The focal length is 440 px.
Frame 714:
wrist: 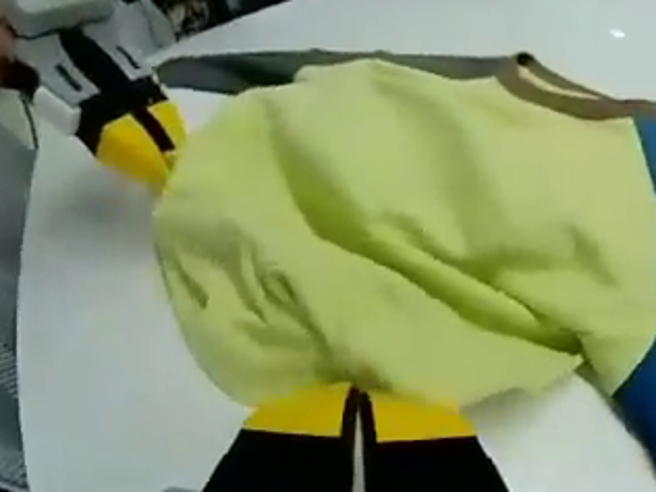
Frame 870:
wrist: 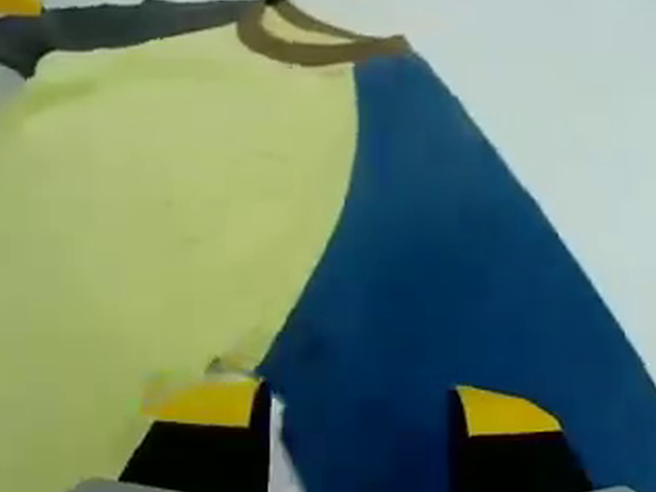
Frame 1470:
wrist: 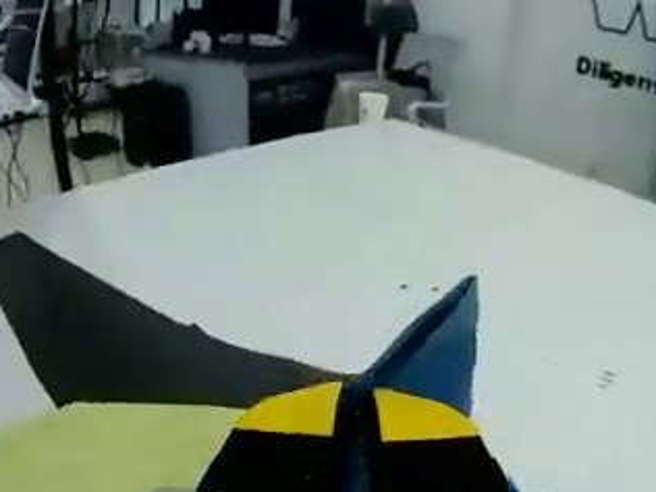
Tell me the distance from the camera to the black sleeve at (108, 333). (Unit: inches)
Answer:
14.1
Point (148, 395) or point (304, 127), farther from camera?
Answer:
point (304, 127)
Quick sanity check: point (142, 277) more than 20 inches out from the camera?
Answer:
no
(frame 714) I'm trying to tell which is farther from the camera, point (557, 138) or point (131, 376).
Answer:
point (557, 138)
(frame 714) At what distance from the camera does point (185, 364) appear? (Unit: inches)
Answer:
7.1
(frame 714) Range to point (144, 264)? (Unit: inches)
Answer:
9.3
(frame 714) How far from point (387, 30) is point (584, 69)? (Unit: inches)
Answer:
9.6
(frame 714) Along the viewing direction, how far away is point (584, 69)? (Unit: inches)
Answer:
12.0
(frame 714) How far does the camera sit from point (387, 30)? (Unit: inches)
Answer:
18.3
